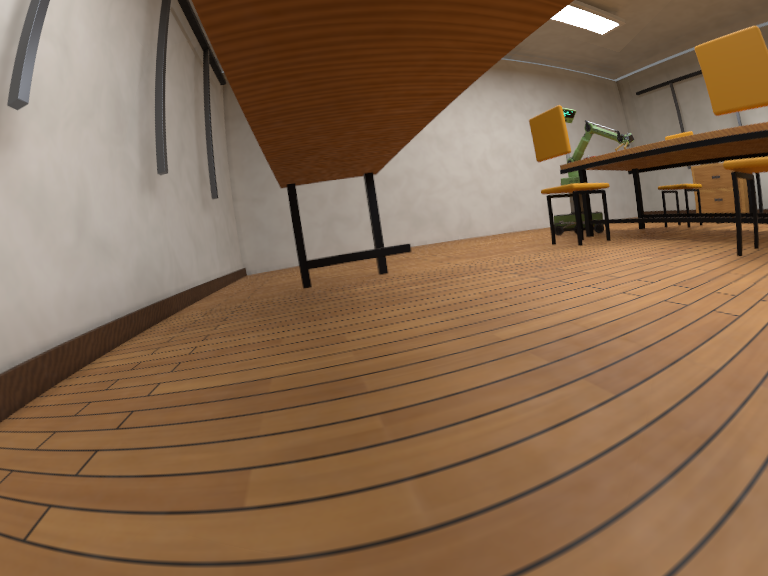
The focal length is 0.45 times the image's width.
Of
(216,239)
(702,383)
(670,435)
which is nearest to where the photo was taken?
(670,435)

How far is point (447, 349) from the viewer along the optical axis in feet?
2.62

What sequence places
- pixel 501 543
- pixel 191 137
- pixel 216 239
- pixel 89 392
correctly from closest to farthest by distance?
pixel 501 543 < pixel 89 392 < pixel 191 137 < pixel 216 239

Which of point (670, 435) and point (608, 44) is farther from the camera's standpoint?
point (608, 44)

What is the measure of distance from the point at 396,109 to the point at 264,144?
1.767ft

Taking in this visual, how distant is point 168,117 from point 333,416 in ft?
9.69

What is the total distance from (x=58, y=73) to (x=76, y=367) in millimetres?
1287

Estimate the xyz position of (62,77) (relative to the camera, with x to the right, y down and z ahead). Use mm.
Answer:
(-1447, -948, 874)

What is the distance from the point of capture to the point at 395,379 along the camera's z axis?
68.0 centimetres

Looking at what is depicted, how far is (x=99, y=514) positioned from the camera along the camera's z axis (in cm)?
28.8

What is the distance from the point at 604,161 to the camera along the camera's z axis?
8.213ft

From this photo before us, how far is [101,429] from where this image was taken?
1.737 ft

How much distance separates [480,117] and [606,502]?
624.2 cm

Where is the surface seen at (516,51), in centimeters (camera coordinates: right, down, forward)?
(251.8, -449.4, 522.9)

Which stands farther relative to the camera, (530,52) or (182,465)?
(530,52)

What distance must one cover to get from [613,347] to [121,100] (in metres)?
2.58

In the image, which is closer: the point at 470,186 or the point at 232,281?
the point at 232,281

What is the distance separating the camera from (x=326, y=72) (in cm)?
75.1

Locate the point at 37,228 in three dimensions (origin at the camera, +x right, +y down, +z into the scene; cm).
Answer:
(-130.7, -22.4, 83.5)

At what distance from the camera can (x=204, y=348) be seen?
3.644ft

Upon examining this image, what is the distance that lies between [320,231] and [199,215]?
2.23 m

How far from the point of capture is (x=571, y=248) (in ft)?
7.69

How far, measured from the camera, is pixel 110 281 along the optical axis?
54.23 inches
